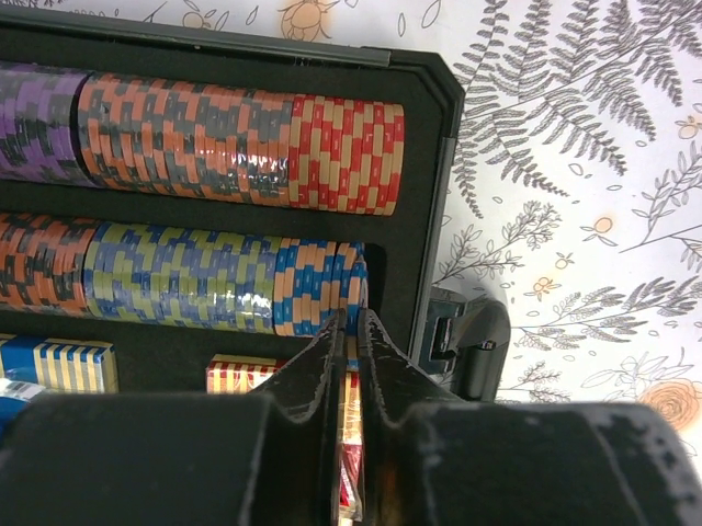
Question: Let me check the distance from the spot at x=129, y=302 to the spot at x=199, y=389. Use centimeters. A rough figure will do.
Answer: 5cm

Question: Does the spot at x=65, y=21 lie beyond 6cm of the camera?
Answer: yes

Question: How far from the spot at x=114, y=232 is the spot at x=501, y=284 in centimeters? A rough figure will do.
Answer: 18cm

Question: Give me the direct distance from the spot at x=306, y=170 to the spot at x=199, y=21. Use centimeters. A rough figure will do.
Answer: 10cm

Question: I'd like the distance from the camera to the spot at x=199, y=21. Use centimeters. A rough figure will do.
Answer: 18cm

Question: Which is the more faraway one, the spot at x=199, y=389 or the spot at x=306, y=170?
Answer: the spot at x=199, y=389

Question: From the camera, how far is the spot at x=501, y=284 in centimeters? A rough figure will do.
Answer: 23cm

